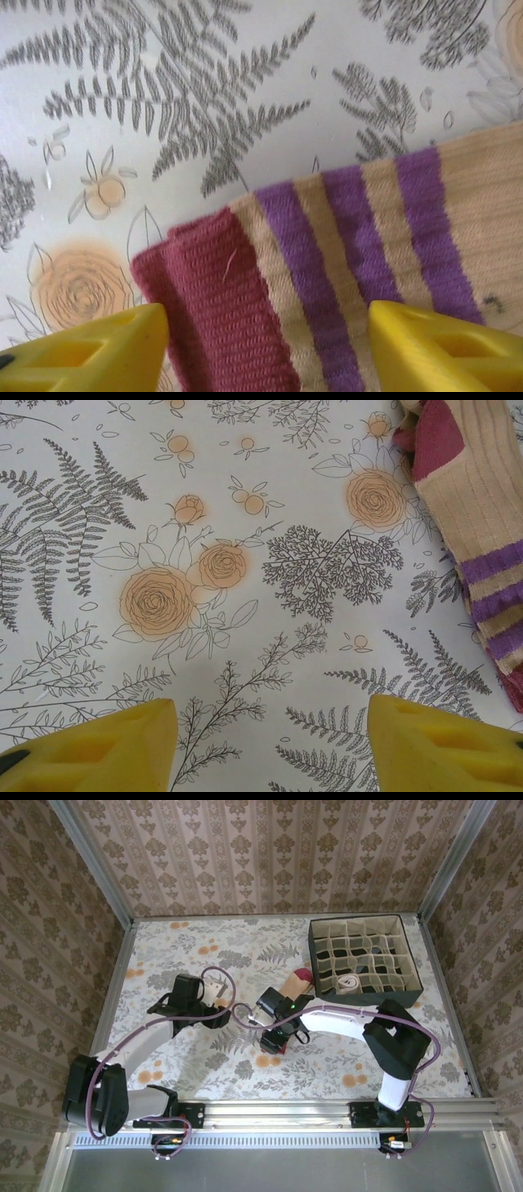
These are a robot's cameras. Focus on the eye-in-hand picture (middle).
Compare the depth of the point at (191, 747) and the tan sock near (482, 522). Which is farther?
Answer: tan sock near (482, 522)
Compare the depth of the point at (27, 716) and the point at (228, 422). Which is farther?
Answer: point at (228, 422)
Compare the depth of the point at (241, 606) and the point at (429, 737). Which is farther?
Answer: point at (241, 606)
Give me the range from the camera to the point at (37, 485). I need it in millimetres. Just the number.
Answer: 182
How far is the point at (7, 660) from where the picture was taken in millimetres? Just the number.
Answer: 162
